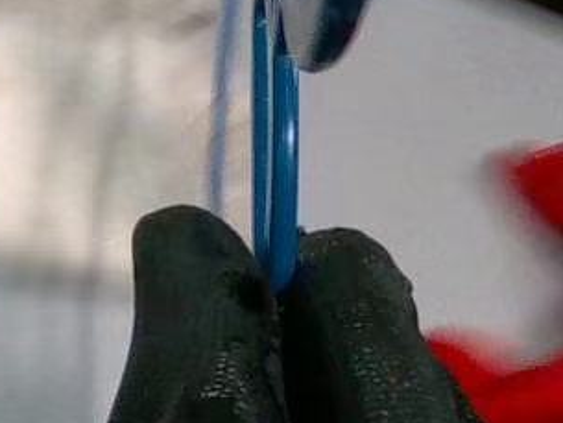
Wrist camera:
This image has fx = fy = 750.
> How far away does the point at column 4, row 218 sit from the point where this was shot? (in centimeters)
27.8
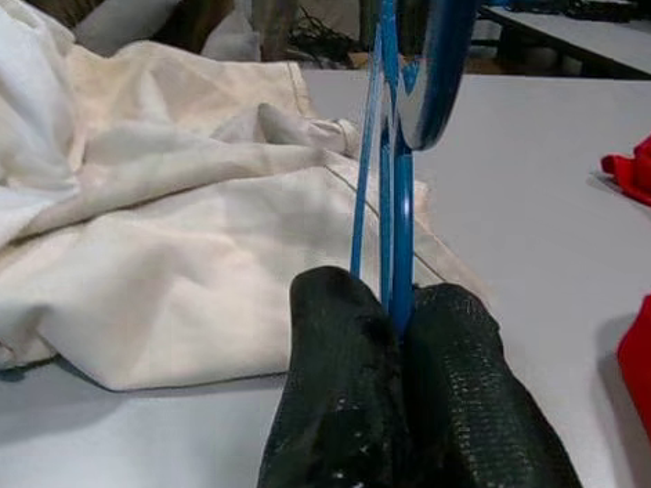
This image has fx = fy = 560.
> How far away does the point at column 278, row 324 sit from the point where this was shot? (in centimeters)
25.3
